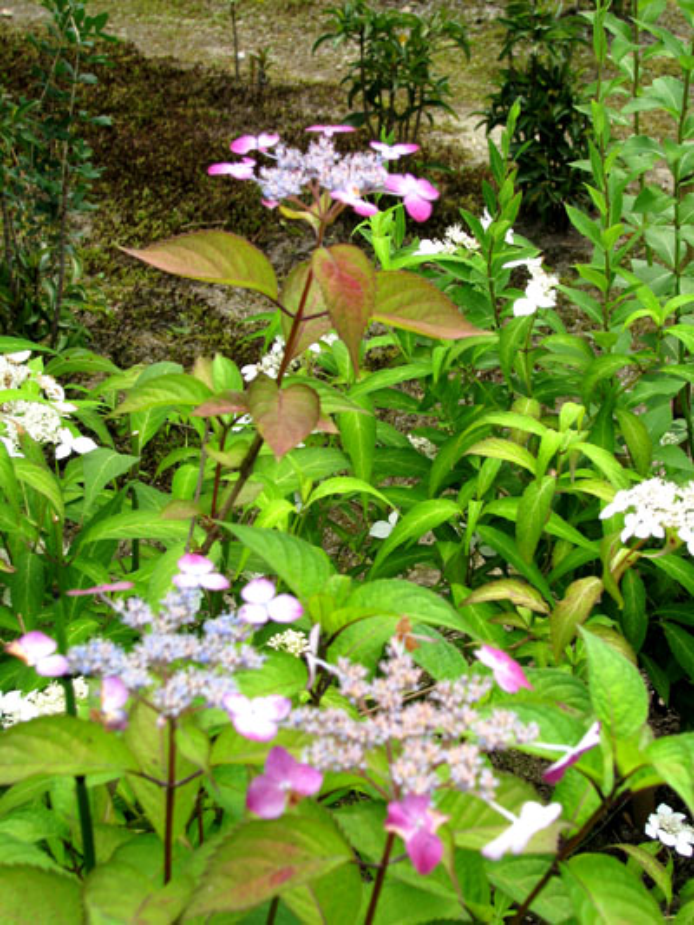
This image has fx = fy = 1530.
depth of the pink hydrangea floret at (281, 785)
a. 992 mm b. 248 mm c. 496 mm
c
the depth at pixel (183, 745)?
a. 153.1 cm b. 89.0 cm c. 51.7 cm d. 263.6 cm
c
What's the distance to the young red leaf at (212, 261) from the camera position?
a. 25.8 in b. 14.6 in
a
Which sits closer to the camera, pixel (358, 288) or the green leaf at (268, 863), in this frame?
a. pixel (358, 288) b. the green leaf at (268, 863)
b
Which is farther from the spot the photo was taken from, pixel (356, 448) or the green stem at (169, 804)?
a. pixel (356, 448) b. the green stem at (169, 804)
a
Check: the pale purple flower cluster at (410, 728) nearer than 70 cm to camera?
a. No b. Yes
b
